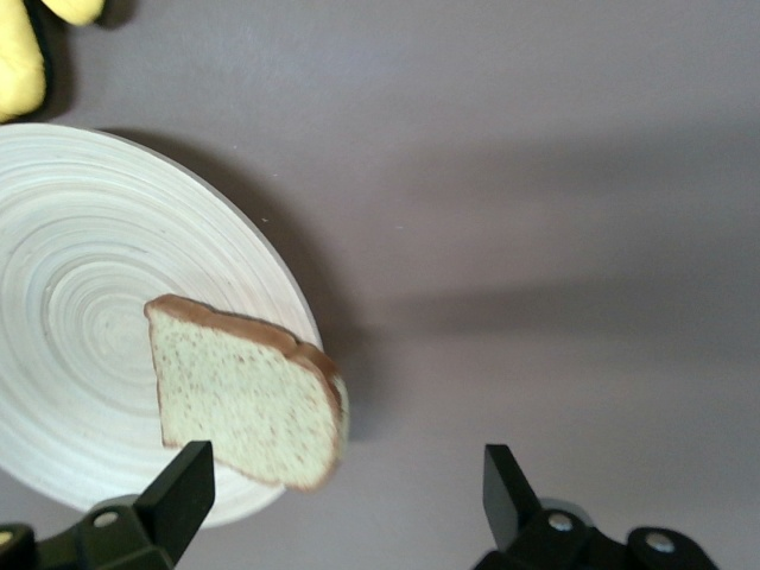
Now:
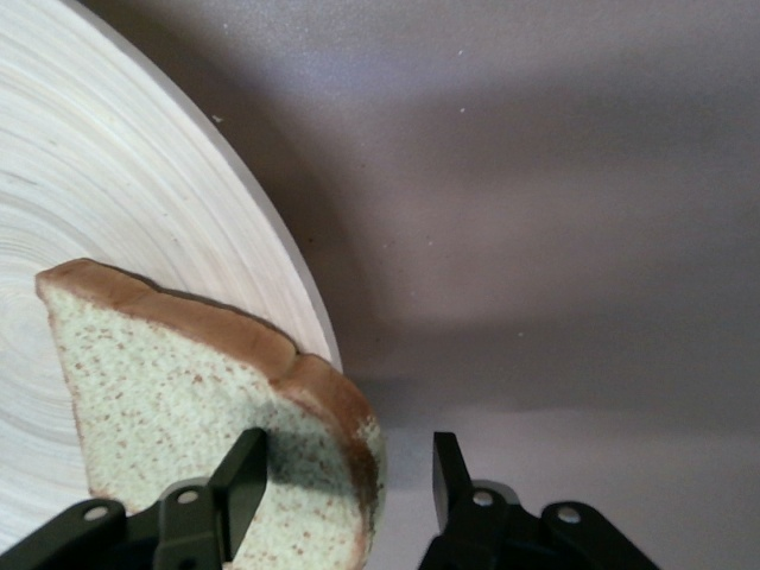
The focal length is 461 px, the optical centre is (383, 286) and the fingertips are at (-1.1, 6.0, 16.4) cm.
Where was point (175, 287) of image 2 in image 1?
[225, 309]
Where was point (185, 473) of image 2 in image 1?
[230, 420]
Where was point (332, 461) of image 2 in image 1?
[319, 397]
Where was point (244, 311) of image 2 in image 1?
[266, 321]
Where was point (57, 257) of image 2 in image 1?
[152, 293]
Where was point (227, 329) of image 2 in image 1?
[257, 331]
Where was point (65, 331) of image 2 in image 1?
[159, 337]
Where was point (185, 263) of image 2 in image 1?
[234, 295]
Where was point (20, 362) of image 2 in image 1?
[117, 361]
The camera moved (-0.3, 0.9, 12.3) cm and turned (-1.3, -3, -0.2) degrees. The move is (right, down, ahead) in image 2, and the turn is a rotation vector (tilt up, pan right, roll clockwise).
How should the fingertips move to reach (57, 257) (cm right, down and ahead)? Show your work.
Same point in image 1: (152, 293)
Lens distortion: small
Without the rotation = (152, 293) rotated by (1.3, 3, 0.2) degrees = (181, 282)
Disparity in x = 181 - 57 = 124 px
Pixels from centre = 181 - 383 = -202 px
Depth = (focal length * move right - pixels from centre * move ahead) / disparity = (461 * (-0.3) - (-202) * 12.3) / 124 = (-138.3 - (-2484.6)) / 124 = 2346.3 / 124 = 18.9 cm
Right of the camera = (x - centre x) * depth / focal length = (57 - 383) * 18.9 / 461 = -13.4 cm
Down from the camera = (y - centre y) * depth / focal length = (257 - 286) * 18.9 / 461 = -1.2 cm
From the fingertips = (right, down, depth) - fingertips = (-13.4, -1.2, 18.9) - (-1.1, 6.0, 16.4) = (-12.3, -7.2, 2.5) cm
Would closing now pinch that exact spot? no
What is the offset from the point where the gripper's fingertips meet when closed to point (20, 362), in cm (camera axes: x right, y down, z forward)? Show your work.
Same point in image 1: (117, 361)
Lens distortion: small
Without the rotation = (117, 361) rotated by (1.3, 3, 0.2) degrees = (149, 347)
Disparity in x = 149 - 20 = 129 px
Pixels from centre = 149 - 383 = -234 px
Depth = (focal length * move right - pixels from centre * move ahead) / disparity = (461 * (-0.3) - (-234) * 12.3) / 129 = (-138.3 - (-2878.2)) / 129 = 2739.9 / 129 = 21.2 cm
Right of the camera: about -16.9 cm
Down from the camera: about 3.5 cm
From the fingertips = (right, down, depth) - fingertips = (-16.9, 3.5, 21.2) - (-1.1, 6.0, 16.4) = (-15.8, -2.5, 4.8) cm
Would closing now pinch that exact spot? no
